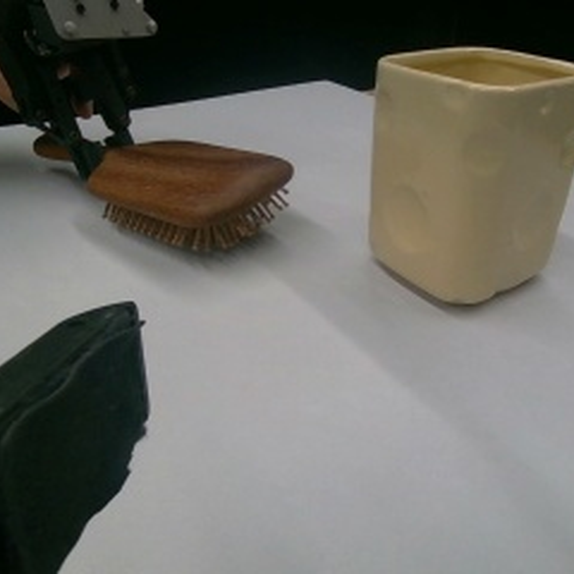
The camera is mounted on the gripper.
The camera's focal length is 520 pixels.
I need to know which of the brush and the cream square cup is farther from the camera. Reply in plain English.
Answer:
It's the brush.
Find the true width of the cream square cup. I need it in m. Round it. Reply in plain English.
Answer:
Best guess: 0.10 meters.
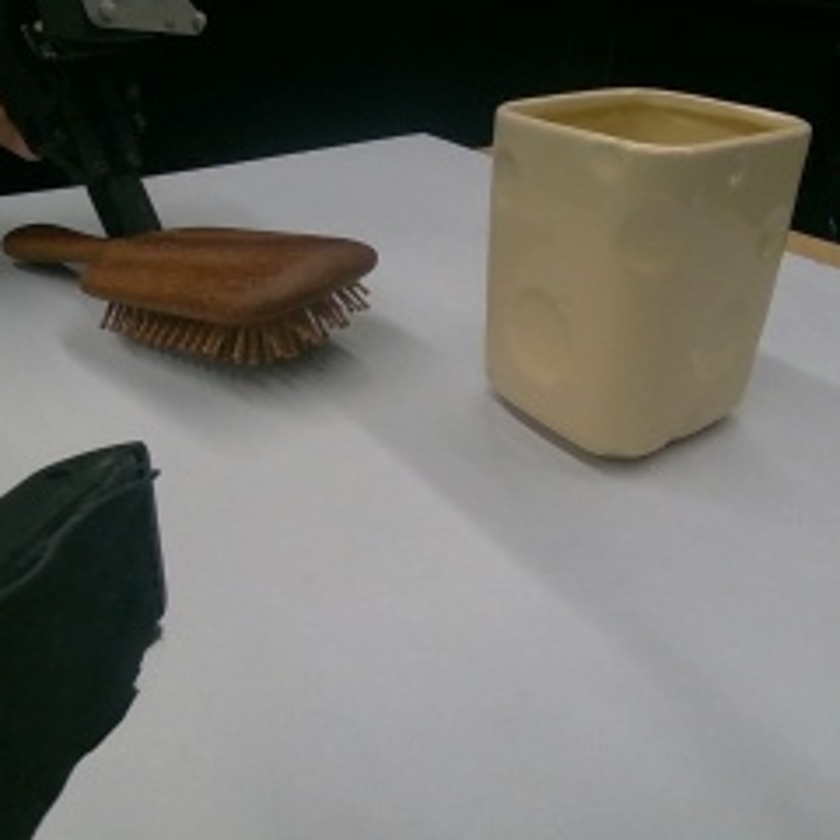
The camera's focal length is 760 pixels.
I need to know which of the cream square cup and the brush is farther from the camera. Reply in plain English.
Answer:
It's the brush.
